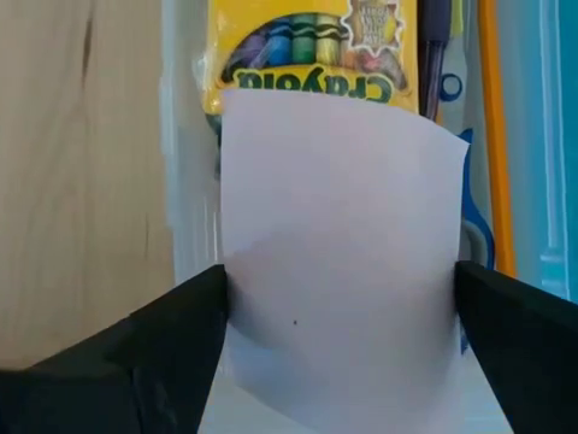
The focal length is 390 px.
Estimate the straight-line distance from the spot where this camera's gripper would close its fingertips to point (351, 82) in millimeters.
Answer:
65

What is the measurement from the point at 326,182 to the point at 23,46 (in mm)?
149

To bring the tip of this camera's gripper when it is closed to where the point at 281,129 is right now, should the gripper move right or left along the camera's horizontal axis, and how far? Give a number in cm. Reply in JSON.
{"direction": "left", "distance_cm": 1.8}

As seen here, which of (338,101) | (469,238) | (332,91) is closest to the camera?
(338,101)

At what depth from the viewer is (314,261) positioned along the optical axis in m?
0.088

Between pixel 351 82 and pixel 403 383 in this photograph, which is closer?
pixel 403 383

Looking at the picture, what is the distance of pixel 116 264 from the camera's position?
15.9cm

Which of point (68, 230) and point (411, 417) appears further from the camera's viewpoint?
point (68, 230)

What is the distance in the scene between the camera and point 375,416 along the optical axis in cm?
9.1

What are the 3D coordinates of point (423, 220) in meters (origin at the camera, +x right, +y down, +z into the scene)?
(0.032, 0.001, 0.090)

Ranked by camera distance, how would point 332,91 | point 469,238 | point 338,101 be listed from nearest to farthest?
1. point 338,101
2. point 332,91
3. point 469,238

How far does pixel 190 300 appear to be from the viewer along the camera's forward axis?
0.080 m

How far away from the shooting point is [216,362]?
0.303 ft

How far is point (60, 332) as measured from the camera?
15.8cm

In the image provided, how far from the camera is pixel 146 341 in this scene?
0.064 meters

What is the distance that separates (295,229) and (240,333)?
32 mm

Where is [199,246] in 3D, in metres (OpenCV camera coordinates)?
(-0.036, 0.012, 0.158)

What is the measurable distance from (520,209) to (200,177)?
5.13 inches

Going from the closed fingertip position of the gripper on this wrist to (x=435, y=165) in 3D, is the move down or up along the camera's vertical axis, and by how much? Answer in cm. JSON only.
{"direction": "up", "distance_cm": 3.1}

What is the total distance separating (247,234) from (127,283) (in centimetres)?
8.7

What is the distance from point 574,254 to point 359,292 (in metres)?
0.127

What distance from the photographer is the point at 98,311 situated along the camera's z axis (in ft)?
0.519

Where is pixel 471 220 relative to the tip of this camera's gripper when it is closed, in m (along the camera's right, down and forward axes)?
(0.057, -0.017, 0.043)

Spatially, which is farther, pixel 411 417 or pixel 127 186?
pixel 127 186

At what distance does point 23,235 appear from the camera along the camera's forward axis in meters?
0.158

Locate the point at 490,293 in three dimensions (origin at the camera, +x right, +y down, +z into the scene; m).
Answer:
(0.047, 0.018, 0.087)

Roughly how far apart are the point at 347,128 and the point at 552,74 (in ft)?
0.433
